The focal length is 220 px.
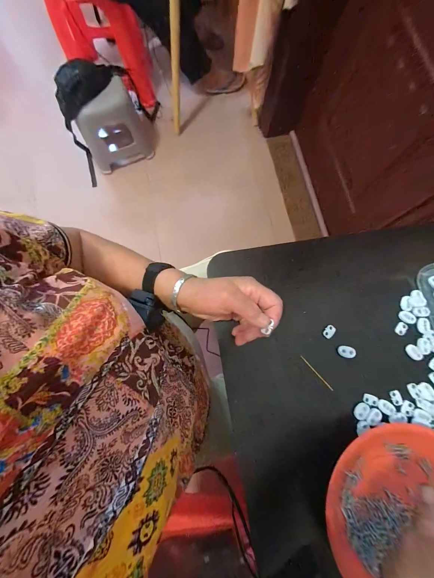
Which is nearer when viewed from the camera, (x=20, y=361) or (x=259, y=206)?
(x=20, y=361)

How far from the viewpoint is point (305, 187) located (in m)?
1.193

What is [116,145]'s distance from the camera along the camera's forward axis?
4.039 feet

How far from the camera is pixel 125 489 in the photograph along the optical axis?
6.36 inches

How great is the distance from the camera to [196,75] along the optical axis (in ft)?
4.003

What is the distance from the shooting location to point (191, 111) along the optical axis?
1.316m

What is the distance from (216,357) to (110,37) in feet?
6.188

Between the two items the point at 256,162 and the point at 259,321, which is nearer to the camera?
the point at 259,321

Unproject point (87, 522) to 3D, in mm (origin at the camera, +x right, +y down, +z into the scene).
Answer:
(-86, 154, 144)

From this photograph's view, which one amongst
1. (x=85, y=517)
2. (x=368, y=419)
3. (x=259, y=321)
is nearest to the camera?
(x=85, y=517)

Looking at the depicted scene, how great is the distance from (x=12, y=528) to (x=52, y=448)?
37 millimetres

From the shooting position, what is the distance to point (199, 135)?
131.1cm

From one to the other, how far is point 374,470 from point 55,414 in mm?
362

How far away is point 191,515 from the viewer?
525 millimetres

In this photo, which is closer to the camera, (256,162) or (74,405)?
(74,405)

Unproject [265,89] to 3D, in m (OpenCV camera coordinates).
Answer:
(0.233, -0.960, 1.044)

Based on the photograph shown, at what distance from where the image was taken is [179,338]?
14.81 inches

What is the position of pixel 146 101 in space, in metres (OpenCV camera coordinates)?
(-0.394, -1.055, 1.220)

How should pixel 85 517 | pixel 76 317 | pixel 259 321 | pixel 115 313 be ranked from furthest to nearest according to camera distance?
pixel 259 321 > pixel 115 313 > pixel 76 317 > pixel 85 517

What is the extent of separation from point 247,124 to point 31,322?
1.493m

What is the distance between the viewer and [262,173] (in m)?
1.263

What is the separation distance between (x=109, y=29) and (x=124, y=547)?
6.743ft

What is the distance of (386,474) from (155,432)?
297 millimetres
